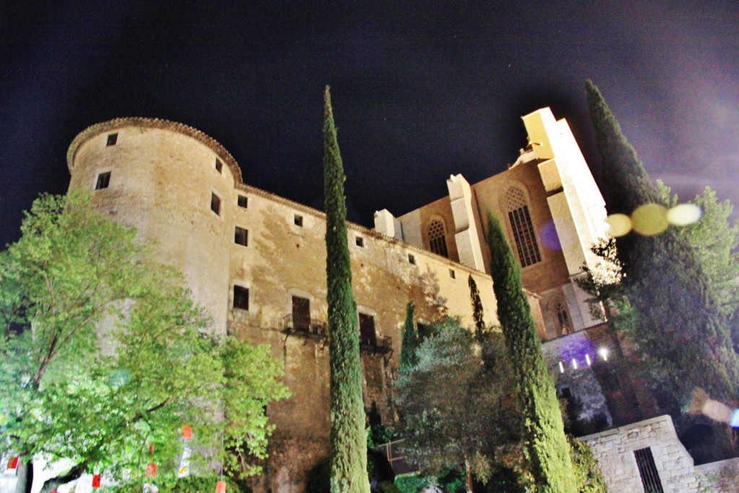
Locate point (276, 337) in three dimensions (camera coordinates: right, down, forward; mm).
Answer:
(-3579, 3509, 22125)

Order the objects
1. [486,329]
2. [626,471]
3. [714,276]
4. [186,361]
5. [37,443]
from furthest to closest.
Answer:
[486,329], [714,276], [626,471], [186,361], [37,443]

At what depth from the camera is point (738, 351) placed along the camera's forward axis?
1936 cm

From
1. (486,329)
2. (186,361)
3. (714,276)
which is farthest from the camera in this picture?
(486,329)

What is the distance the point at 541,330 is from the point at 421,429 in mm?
17703

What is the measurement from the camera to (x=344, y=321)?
16.5 metres

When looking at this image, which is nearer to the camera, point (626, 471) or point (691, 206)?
point (626, 471)

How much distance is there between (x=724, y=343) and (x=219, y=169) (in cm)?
1872

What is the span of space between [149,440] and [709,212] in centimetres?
2107

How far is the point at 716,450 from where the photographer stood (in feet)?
53.2

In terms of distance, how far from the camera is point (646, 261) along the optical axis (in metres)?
17.8

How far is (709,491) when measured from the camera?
15.1 m

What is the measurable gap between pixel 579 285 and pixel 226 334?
1519 centimetres

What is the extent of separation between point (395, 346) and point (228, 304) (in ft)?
28.3

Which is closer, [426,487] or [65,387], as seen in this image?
[65,387]

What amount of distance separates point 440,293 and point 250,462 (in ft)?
48.8

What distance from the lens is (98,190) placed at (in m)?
20.7

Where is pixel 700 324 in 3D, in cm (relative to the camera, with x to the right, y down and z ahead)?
(933, 220, 1617)

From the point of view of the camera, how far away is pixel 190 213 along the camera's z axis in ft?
69.1

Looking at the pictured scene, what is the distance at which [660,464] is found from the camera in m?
16.2

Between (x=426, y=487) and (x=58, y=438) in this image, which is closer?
(x=58, y=438)

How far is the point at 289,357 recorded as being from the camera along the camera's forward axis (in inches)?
867

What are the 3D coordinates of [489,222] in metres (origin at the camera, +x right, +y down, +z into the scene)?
(4.11, -0.81, 19.61)
